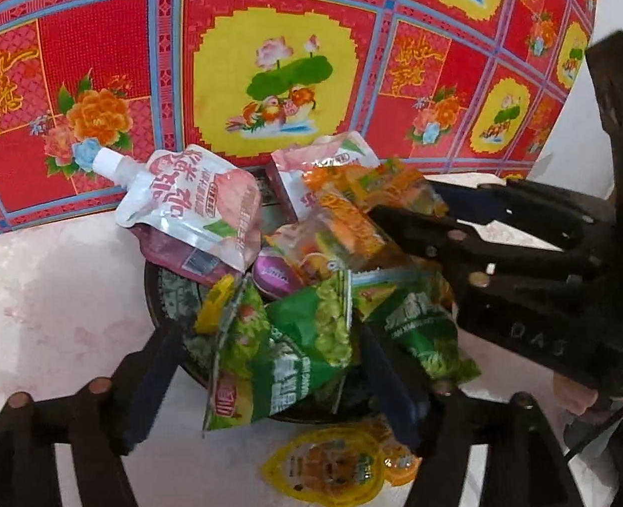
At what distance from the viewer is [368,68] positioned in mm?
193

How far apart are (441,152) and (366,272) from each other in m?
0.24

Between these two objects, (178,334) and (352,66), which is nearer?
(178,334)

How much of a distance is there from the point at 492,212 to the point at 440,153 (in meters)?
0.19

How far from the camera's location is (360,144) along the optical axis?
0.20 m

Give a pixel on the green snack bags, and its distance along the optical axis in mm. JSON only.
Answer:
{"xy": [282, 353], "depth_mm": 96}

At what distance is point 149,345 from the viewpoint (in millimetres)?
85

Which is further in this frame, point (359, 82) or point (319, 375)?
point (359, 82)

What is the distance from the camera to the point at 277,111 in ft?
0.63

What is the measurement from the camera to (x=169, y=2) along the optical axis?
0.353ft

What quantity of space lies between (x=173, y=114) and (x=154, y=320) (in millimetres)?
125

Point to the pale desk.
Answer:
(8, 328)

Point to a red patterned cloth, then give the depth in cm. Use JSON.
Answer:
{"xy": [83, 28], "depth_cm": 9.2}

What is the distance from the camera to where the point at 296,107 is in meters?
0.20

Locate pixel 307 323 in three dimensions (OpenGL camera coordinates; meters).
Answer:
(-0.001, -0.026, -0.111)

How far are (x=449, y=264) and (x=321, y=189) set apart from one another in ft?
0.27

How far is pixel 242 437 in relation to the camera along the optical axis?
0.375 feet

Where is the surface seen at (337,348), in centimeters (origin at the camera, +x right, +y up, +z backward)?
(1.0, -3.4, -10.7)

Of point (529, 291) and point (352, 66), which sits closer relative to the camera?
point (529, 291)

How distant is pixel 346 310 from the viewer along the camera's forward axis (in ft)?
0.38
